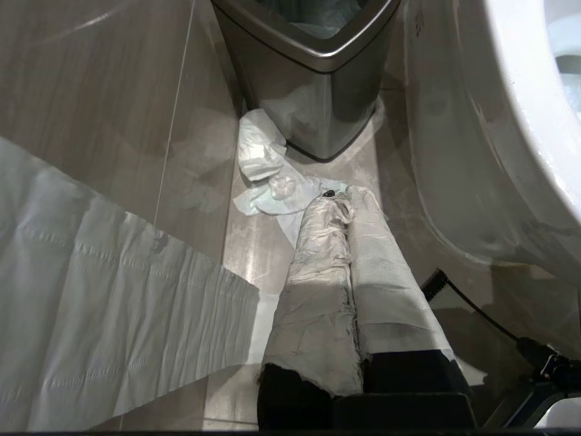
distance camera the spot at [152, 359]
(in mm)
245 millimeters.
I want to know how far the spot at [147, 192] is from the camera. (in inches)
16.9 inches.
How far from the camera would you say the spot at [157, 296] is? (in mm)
242 millimeters.
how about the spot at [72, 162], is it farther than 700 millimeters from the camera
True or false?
False.
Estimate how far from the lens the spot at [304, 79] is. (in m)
0.509 meters.
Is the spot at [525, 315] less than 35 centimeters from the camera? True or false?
False.
